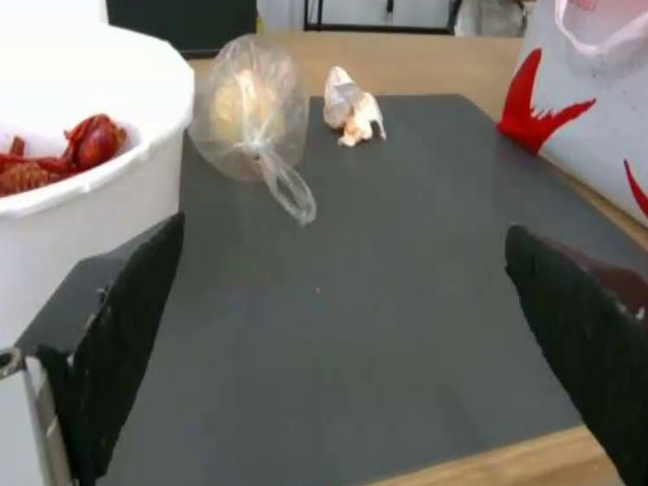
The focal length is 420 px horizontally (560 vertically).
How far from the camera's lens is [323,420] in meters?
0.22

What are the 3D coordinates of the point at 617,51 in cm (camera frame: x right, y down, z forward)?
(23.4, -11.5, 34.1)

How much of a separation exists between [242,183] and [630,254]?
0.33m

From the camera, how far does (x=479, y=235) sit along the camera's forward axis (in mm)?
355

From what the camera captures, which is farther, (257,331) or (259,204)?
(259,204)

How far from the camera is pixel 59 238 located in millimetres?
180

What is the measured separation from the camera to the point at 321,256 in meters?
0.31

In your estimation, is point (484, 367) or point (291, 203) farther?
point (291, 203)

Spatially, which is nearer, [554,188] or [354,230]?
[354,230]

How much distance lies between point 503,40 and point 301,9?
2.57m

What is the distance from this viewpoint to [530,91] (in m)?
0.46

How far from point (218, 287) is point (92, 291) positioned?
195 mm

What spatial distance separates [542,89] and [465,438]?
1.067 feet

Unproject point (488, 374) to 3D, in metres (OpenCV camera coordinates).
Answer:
(0.097, 0.058, 0.254)

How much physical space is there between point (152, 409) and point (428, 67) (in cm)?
60.7

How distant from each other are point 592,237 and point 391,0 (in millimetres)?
3576

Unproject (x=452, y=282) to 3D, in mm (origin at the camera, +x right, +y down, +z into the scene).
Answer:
(93, 21, 308)

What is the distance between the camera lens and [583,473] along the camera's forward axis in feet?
0.74

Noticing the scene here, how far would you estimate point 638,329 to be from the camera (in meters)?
0.08

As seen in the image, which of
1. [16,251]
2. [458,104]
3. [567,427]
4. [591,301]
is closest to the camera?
[591,301]

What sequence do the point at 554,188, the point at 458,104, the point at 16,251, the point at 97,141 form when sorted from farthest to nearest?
1. the point at 458,104
2. the point at 554,188
3. the point at 97,141
4. the point at 16,251

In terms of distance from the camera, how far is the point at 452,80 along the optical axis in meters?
0.65

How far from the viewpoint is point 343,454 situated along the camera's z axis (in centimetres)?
21.0
